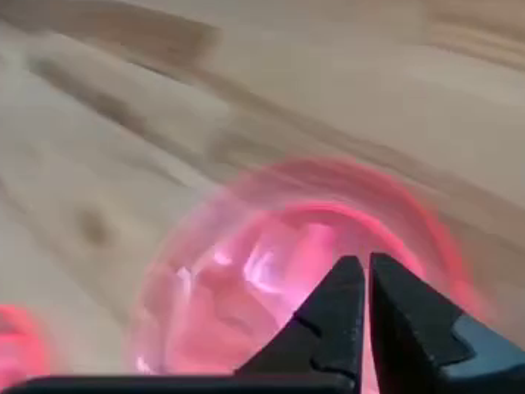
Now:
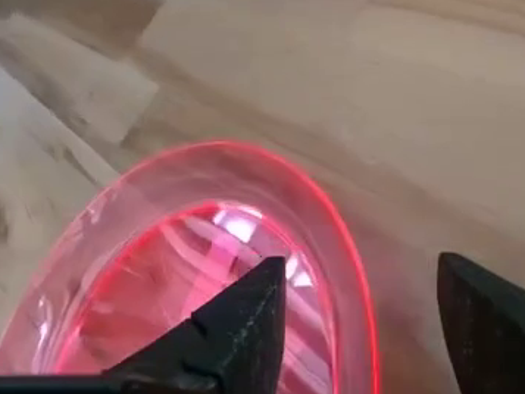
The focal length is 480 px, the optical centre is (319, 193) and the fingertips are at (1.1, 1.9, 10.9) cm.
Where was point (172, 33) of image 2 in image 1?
[234, 59]
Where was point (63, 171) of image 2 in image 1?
[155, 181]
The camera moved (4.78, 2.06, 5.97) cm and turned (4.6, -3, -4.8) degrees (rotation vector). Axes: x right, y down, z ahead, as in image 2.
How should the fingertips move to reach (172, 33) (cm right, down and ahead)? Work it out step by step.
Match in image 1: (234, 59)
Lens distortion: small
With the camera's turn undone = (234, 59) rotated by (-4.6, 3, 4.8) degrees = (271, 95)
Shift in x = 271 - 172 = 99 px
Pixels from centre = 271 - 319 = -48 px
Depth = (focal length * move right - pixels from centre * move ahead) / shift = (480 * 4.78 - (-48) * 5.97) / 99 = (2294.4 - (-286.56)) / 99 = 2580.96 / 99 = 26.1 cm
Right of the camera = (x - centre x) * depth / focal length = (172 - 319) * 26.1 / 480 = -8.0 cm
Down from the camera = (y - centre y) * depth / focal length = (33 - 193) * 26.1 / 480 = -8.7 cm
Offset = (right, down, depth) - fingertips = (-8.0, -8.7, 26.1) - (1.1, 1.9, 10.9) = (-9.1, -10.6, 15.2) cm
Between the fingers? no
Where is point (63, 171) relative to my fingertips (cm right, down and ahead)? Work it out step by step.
Match in image 1: (155, 181)
Lens distortion: small
With the camera's turn undone = (155, 181) rotated by (-4.6, 3, 4.8) degrees = (183, 207)
Shift in x = 183 - 63 = 120 px
Pixels from centre = 183 - 319 = -136 px
Depth = (focal length * move right - pixels from centre * move ahead) / shift = (480 * 4.78 - (-136) * 5.97) / 120 = (2294.4 - (-811.92)) / 120 = 3106.32 / 120 = 25.9 cm
Right of the camera = (x - centre x) * depth / focal length = (63 - 319) * 25.9 / 480 = -13.8 cm
Down from the camera = (y - centre y) * depth / focal length = (171 - 193) * 25.9 / 480 = -1.2 cm
Offset = (right, down, depth) - fingertips = (-13.8, -1.2, 25.9) - (1.1, 1.9, 10.9) = (-14.9, -3.1, 15.0) cm
Between the fingers? no
